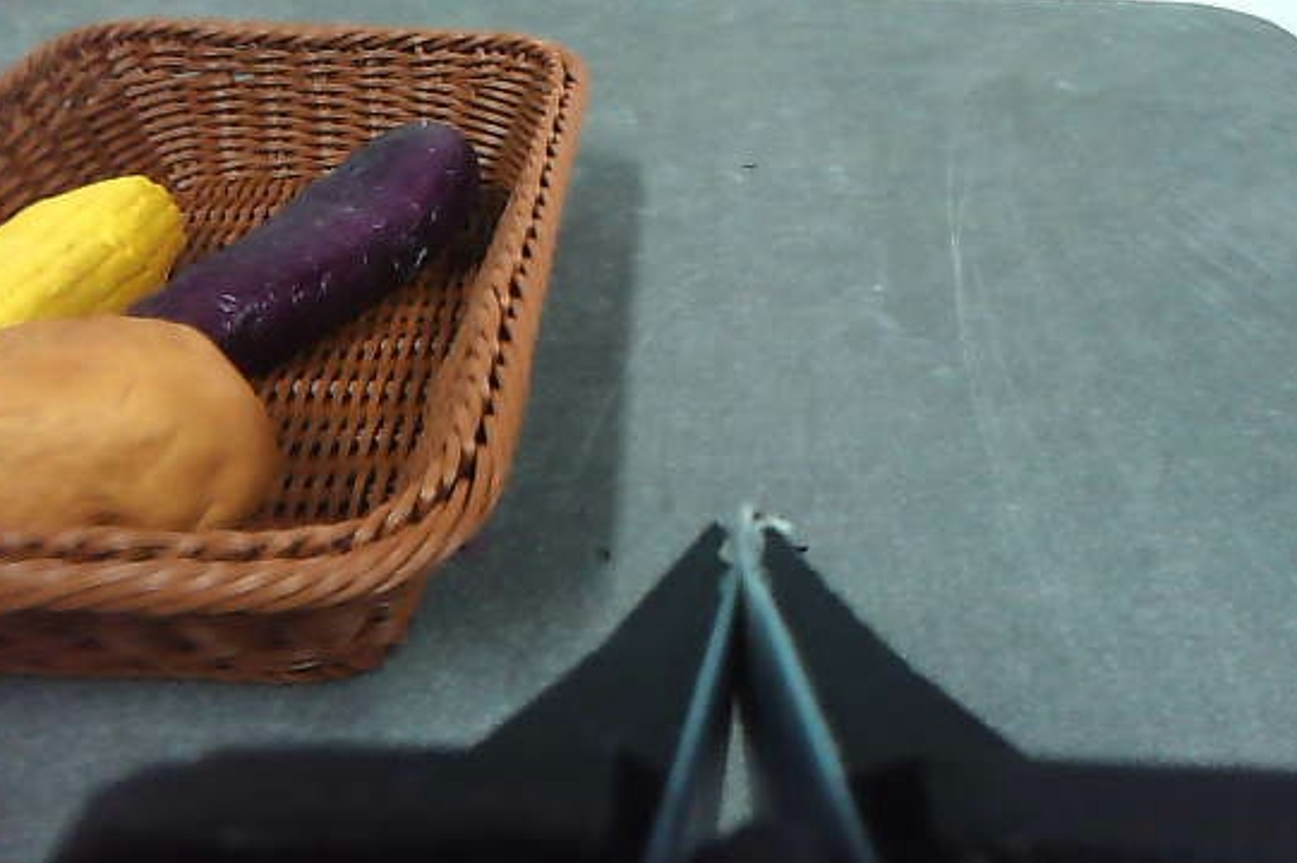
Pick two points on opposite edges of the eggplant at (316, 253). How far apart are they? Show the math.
True size ≈ 4.1 cm
Edge pixels: (284, 206), (357, 313)
Size in pixels = sqrt((357 - 284)^2 + (313 - 206)^2) = 130 px
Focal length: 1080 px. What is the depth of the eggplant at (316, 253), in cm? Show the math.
Distance = focal length * true size / size in pixels = 1080 * 4.1 / 130 = 34.1 cm
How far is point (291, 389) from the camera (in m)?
0.32
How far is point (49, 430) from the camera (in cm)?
21.4
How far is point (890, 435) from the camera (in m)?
0.34
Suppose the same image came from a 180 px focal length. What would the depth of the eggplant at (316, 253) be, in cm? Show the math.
Distance = focal length * true size / size in pixels = 180 * 4.1 / 130 = 5.7 cm
